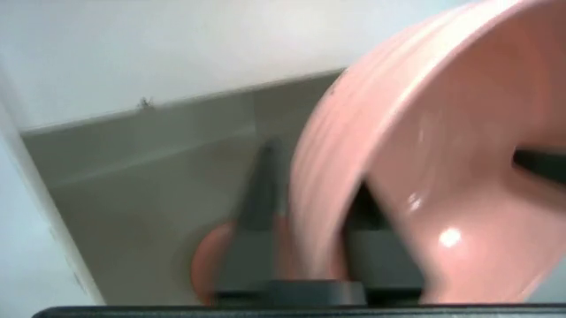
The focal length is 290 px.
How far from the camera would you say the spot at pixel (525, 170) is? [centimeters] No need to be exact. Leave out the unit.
14
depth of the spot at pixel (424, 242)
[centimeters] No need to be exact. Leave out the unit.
16
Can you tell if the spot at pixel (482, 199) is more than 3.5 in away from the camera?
yes
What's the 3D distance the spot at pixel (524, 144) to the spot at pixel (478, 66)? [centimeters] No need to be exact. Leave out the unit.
5
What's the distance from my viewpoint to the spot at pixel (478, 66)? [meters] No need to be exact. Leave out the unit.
0.13
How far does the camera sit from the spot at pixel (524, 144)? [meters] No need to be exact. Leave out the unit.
0.14
